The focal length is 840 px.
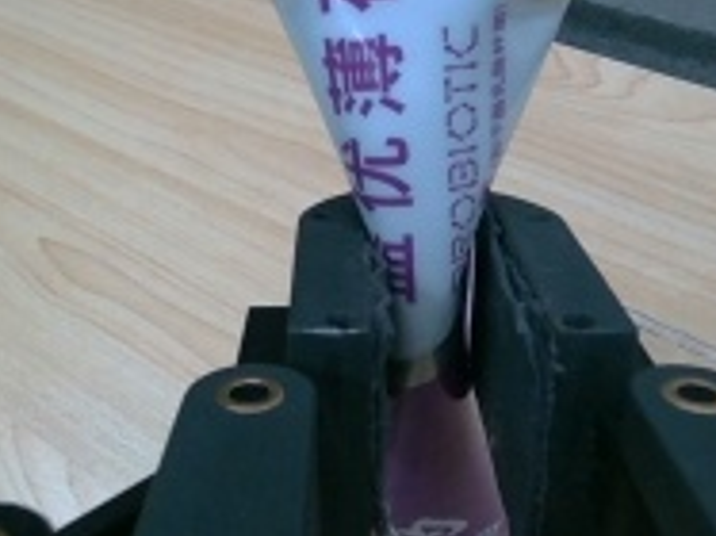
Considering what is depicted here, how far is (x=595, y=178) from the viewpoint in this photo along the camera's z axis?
0.290 m

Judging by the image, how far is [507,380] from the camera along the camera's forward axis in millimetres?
85

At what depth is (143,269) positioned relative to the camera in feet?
0.924

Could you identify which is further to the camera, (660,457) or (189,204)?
(189,204)

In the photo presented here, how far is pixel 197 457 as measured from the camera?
63mm

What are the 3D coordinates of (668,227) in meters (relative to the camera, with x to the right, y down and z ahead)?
(0.102, -0.013, 0.274)

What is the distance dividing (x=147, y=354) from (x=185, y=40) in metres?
0.161

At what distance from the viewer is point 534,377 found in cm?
7.7

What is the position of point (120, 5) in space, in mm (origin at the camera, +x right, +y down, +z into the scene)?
(-111, -123, 380)

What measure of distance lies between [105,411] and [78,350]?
0.025 meters

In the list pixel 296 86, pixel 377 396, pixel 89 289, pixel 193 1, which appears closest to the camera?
pixel 377 396

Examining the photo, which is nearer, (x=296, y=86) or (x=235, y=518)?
(x=235, y=518)

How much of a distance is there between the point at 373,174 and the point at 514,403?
0.026 metres

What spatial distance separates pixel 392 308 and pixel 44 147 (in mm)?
269

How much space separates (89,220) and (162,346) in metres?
0.065

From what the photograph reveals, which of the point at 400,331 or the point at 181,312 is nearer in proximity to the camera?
the point at 400,331

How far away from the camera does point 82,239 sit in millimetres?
292

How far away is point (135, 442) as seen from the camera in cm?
24.3

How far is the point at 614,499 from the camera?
3.03 inches

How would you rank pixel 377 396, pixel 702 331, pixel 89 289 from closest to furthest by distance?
pixel 377 396 < pixel 702 331 < pixel 89 289

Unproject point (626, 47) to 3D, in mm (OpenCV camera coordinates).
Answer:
(403, -332, 1236)

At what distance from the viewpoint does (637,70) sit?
32.3 cm

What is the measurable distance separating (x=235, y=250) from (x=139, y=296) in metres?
0.035
